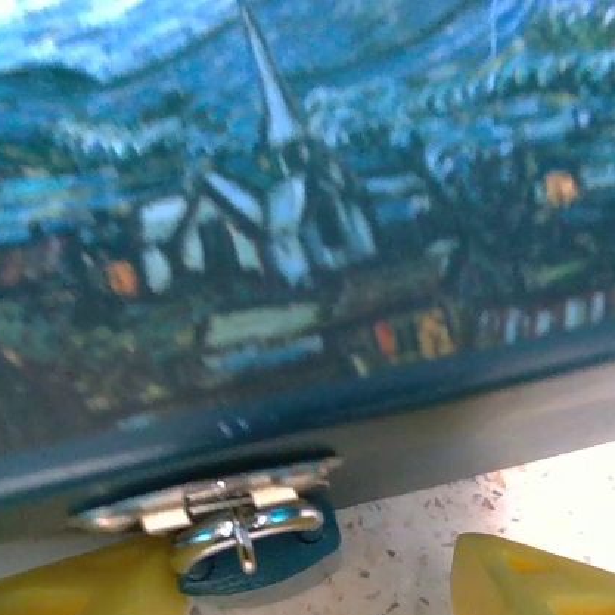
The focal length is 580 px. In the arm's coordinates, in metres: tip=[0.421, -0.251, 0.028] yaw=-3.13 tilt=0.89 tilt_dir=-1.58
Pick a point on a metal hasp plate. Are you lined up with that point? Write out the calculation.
Metal hasp plate: at (211, 516)
Going straight down, the gripper lands at: (318, 564)
Error right in the image ≈ -0.015 m
Error up in the image ≈ 0.004 m
Image right, in the arm's axes = (cos(yaw), sin(yaw)) = (cos(-3.13), sin(-3.13)) = (-1.000, -0.012)
Image up, in the arm's axes = (-sin(yaw), cos(yaw)) = (0.012, -1.000)
Move = error right × image right + error up × image up = -0.015 × (-1.000, -0.012) + 0.004 × (0.012, -1.000) = (0.015, -0.004) m
Target = tip + move = (0.421, -0.251) + (0.015, -0.004) = (0.436, -0.255) m
Distance to move = √(0.015² + (-0.004)²) = 0.016 m
Lined up (within 0.02 m)? 0.016 < 0.02, so yes
